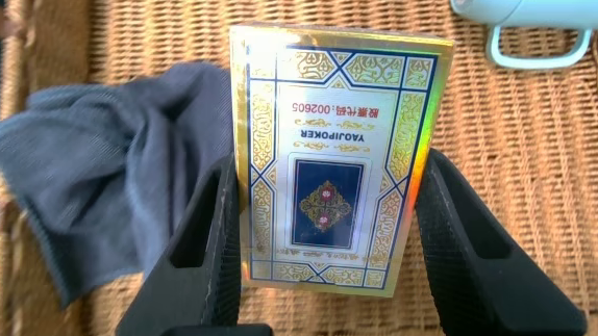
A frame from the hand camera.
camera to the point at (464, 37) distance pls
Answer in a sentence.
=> The distance from the camera to the point at (464, 37) comes out to 25.7 centimetres.
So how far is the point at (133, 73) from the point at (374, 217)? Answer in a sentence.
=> The estimated distance from the point at (374, 217) to the point at (133, 73) is 22.1 centimetres.
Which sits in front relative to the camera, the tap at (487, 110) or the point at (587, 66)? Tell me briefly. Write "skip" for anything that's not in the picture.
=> skip
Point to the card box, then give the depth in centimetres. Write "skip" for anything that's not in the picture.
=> (328, 100), 9.3 centimetres
